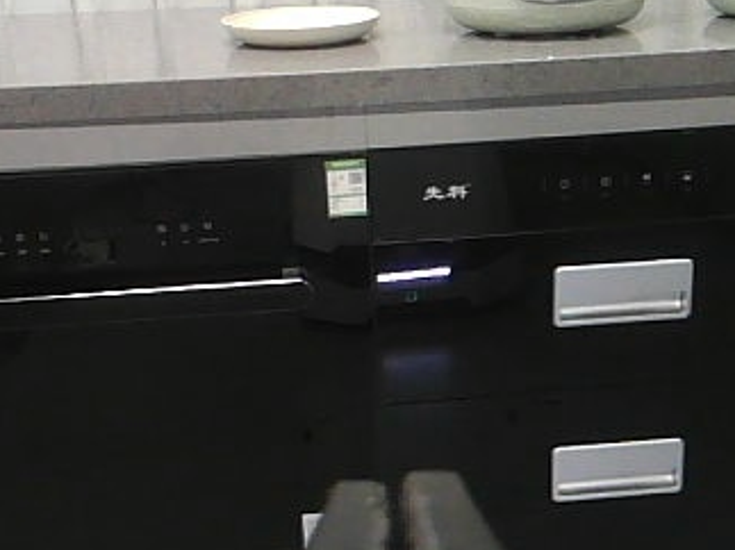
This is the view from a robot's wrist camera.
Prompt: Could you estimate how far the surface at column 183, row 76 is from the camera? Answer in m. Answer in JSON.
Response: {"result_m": 1.21}

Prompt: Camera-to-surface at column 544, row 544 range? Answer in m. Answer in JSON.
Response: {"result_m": 1.45}

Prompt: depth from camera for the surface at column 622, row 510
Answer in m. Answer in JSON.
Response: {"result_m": 1.44}

